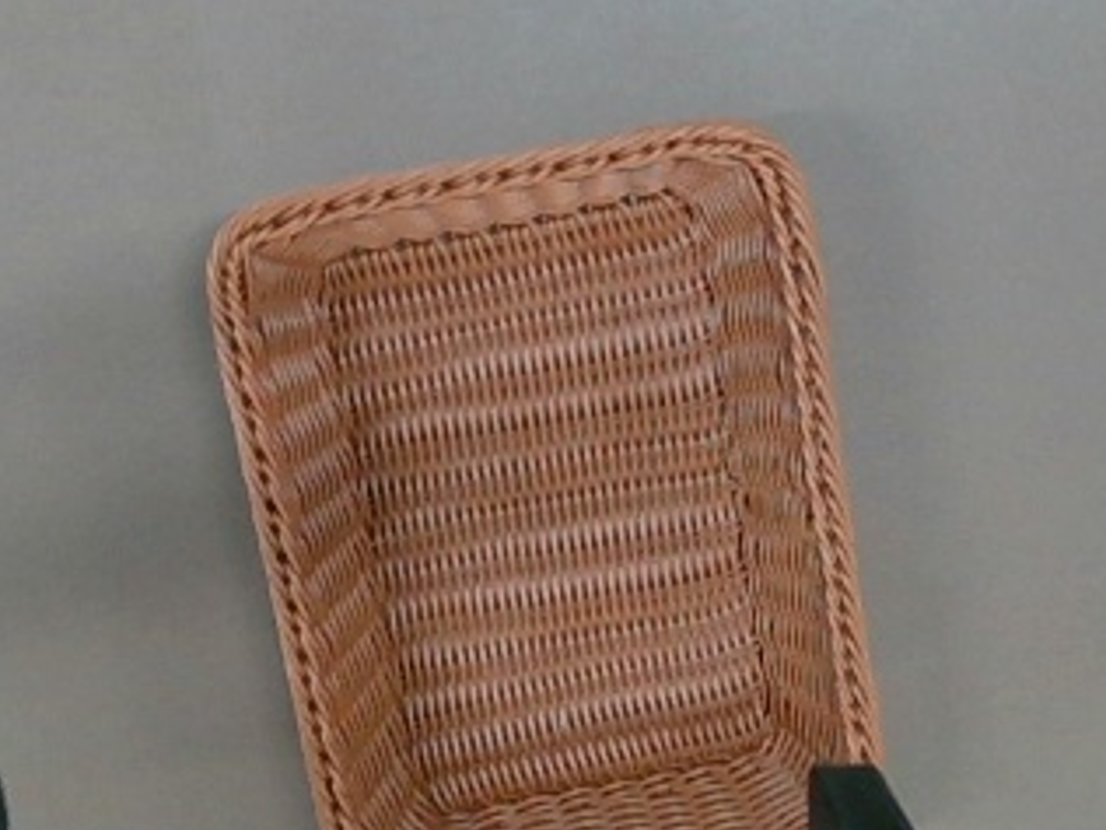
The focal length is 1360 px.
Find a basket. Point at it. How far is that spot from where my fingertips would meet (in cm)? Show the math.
Where the fingertips would meet: at (412, 793), depth ≈ 16.4 cm
Basket: at (530, 379), depth ≈ 61.0 cm
Forward = object depth − fingertip depth = 61.0 − 16.4 = 44.6 cm
Right of the fingertips ≈ 2.3 cm
Down from the fingertips ≈ -2.4 cm
Total distance = √(forward² + right² + down²) = √(44.6² + 2.3² + (-2.4)²) = 44.7 cm
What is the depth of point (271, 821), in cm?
65.1
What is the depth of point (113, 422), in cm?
62.0
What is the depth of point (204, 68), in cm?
59.1
